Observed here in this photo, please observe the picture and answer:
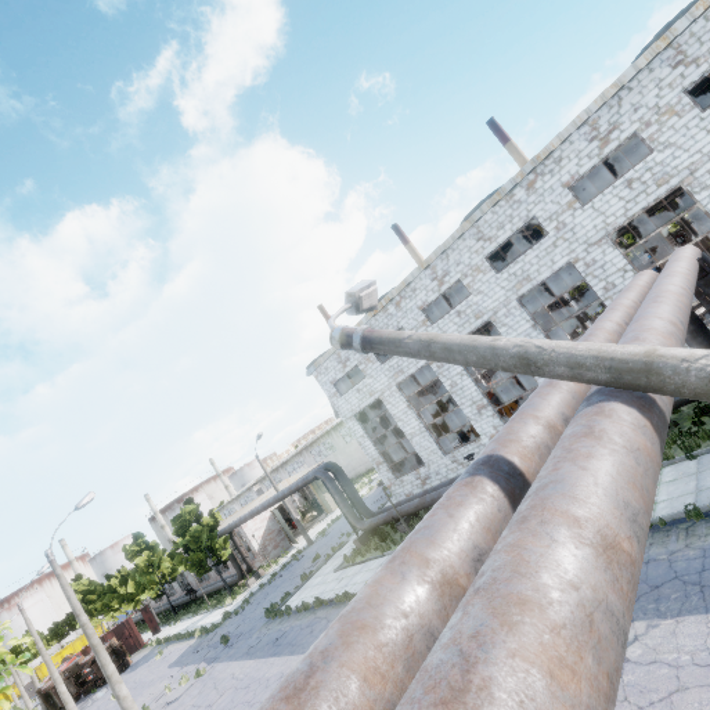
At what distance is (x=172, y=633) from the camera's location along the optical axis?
131 ft

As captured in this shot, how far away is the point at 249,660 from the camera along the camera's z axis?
2028cm

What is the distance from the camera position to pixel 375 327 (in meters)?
26.9

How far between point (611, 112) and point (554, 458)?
1974 cm

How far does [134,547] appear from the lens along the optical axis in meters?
46.6

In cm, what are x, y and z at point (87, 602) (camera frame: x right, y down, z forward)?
(-3832, 3554, 6185)

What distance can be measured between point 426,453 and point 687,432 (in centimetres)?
1496

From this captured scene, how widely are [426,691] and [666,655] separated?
9172 millimetres

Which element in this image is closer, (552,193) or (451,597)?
(451,597)

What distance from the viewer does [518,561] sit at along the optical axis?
5.89ft

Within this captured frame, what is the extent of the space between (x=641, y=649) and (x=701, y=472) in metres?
6.22

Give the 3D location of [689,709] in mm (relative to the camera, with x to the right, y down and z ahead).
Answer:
(4965, 5263, 6686)

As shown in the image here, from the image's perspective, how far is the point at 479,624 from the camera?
1542mm

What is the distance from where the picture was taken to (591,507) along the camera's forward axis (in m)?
2.08

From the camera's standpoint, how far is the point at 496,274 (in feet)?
71.2

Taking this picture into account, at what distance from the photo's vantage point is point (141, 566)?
45.7 meters

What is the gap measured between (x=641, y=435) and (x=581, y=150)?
63.2 feet

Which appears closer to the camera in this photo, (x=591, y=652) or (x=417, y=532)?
(x=591, y=652)

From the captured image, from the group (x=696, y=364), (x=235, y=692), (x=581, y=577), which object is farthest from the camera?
(x=235, y=692)

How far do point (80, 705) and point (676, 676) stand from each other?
45.7 m

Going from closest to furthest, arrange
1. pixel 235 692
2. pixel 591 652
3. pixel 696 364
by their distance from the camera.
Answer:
1. pixel 591 652
2. pixel 696 364
3. pixel 235 692

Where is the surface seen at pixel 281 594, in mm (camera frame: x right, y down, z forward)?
(-4733, 15401, 28153)

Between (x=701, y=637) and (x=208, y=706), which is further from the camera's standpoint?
(x=208, y=706)
